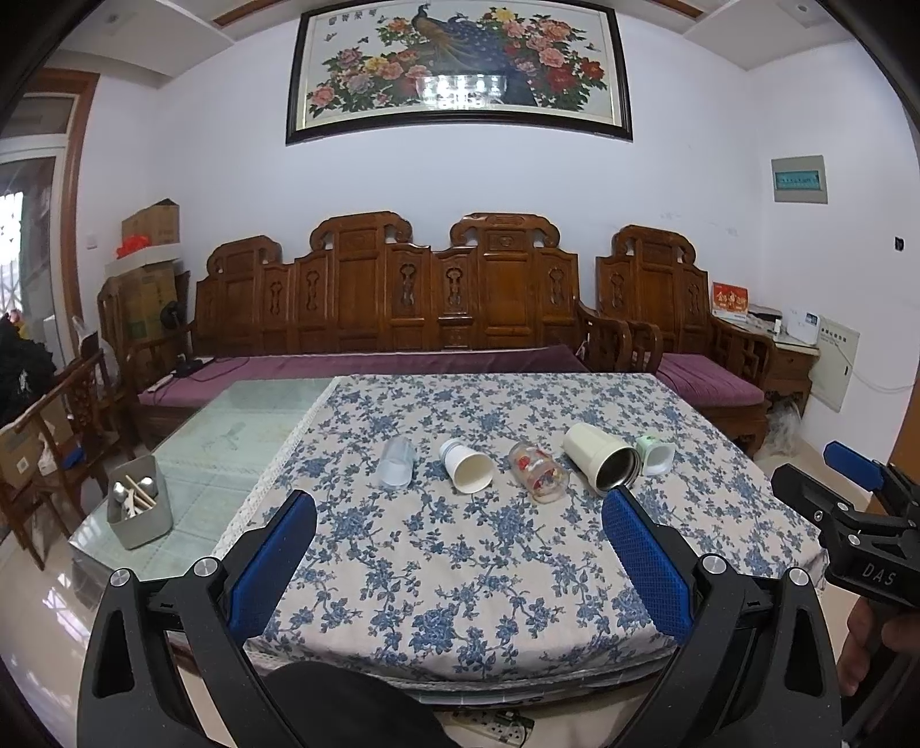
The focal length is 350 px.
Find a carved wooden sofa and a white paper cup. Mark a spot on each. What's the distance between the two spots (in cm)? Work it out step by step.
Carved wooden sofa: at (391, 300), depth ~ 163.2 cm
White paper cup: at (467, 466), depth ~ 53.8 cm
Offset in the image plane ~ 64.7 cm
Depth offset = 163.2 - 53.8 = 109.4 cm
Distance = sqrt(offset in the image plane**2 + depth offset**2) = sqrt(64.7**2 + 109.4**2) = 127.1 cm
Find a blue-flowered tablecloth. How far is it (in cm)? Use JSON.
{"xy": [460, 576], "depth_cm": 39.7}
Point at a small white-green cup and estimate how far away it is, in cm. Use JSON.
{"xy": [657, 453], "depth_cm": 55.7}
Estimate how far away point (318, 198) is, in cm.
151.9
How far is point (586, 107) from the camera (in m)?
1.297
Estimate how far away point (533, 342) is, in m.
1.646
